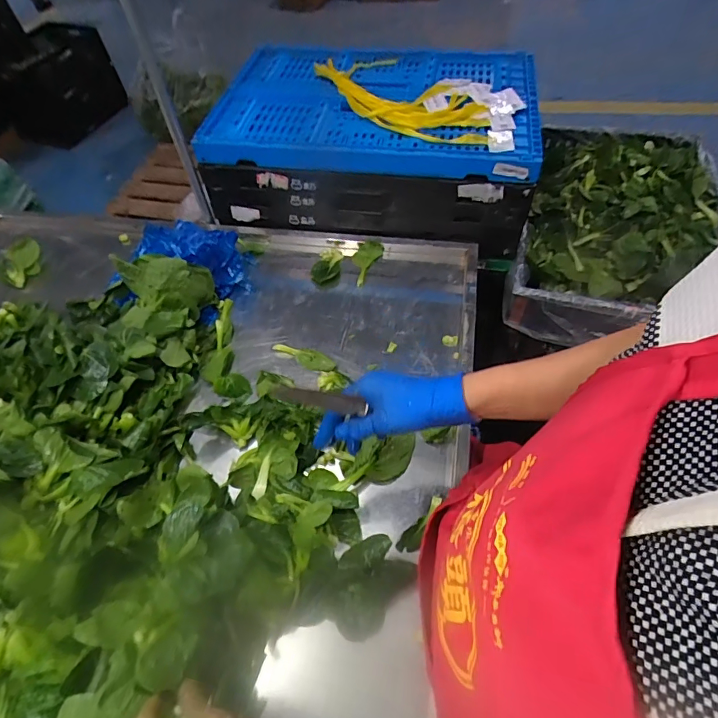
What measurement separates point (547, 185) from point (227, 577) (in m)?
0.88

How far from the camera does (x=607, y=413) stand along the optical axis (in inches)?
9.34

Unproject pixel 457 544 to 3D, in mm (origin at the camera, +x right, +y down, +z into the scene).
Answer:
(77, 145, 352)

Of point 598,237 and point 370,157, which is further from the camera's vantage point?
point 598,237

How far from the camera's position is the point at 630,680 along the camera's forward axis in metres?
0.15

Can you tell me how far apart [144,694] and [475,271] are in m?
0.79

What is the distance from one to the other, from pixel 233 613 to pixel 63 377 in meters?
0.40

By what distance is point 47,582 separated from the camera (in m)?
0.50

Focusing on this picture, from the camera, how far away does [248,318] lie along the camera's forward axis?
0.77 metres

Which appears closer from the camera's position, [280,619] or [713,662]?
[713,662]

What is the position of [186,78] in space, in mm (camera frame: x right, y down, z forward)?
(-738, -1198, 1916)

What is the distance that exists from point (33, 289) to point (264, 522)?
66.1cm

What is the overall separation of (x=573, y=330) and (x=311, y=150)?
546 millimetres

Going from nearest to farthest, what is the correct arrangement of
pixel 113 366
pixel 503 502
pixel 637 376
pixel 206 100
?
1. pixel 637 376
2. pixel 503 502
3. pixel 113 366
4. pixel 206 100

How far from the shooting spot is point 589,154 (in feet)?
3.04

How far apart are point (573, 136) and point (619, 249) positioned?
37.7 centimetres

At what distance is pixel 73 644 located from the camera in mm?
445

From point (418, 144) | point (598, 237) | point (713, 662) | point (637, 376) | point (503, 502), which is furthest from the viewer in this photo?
point (598, 237)

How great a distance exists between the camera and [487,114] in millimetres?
730

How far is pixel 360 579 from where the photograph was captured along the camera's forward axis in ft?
1.68

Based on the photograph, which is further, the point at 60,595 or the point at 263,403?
the point at 263,403

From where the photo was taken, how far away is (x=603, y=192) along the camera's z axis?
81.2 centimetres

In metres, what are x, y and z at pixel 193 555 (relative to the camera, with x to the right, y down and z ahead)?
(-0.178, 0.211, 0.482)
